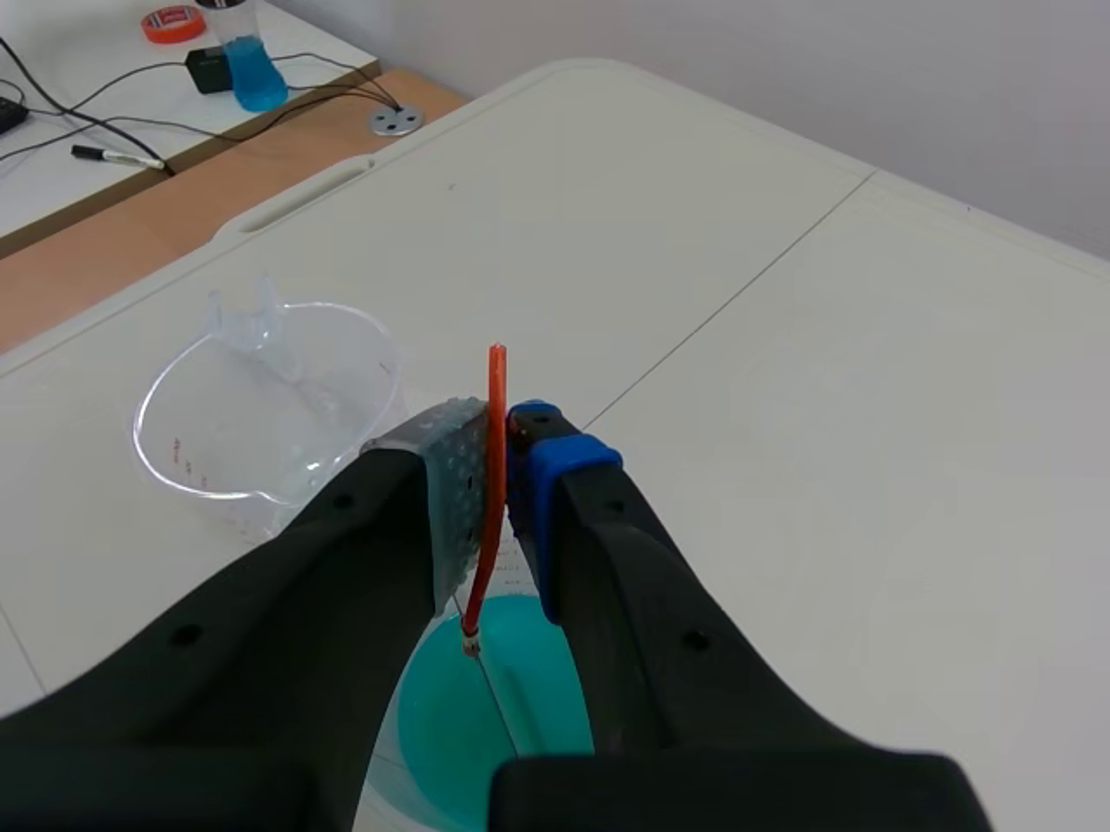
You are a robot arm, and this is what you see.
What's the grasp width for the blue solution at (261,87)?
A) 3.7cm
B) 5.8cm
B)

So how far away from us is the blue solution at (261,87) in this picture?
A) 159.3cm
B) 90.1cm
C) 281.7cm
B)

